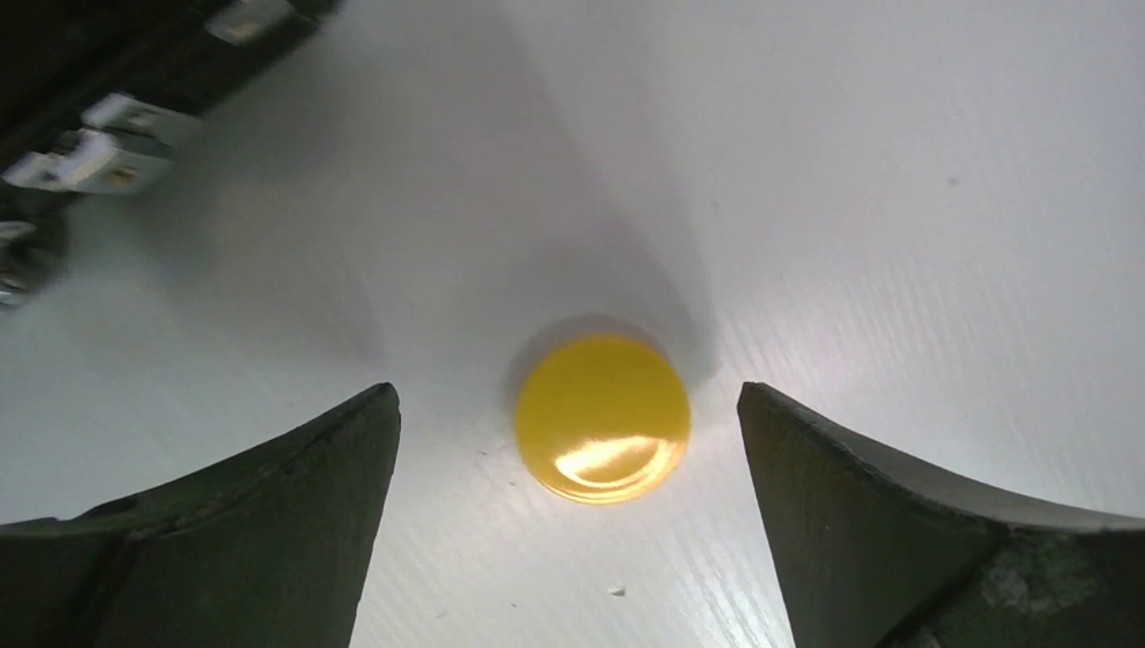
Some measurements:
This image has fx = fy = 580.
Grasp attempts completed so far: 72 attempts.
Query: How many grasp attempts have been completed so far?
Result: A total of 72 grasp attempts have been completed so far.
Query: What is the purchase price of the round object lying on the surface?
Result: The photo cannot show that.
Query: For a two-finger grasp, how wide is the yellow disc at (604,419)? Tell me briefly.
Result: Around 0.050 m, I'd say.
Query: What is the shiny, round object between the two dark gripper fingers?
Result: It is a glossy yellow disc that resembles a cap or lid.
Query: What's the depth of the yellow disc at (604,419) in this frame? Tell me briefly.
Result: Maybe 0.164 m.
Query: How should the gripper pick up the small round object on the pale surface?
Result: The gripper should be lowered around it and its fingers closed gently on opposite edges.
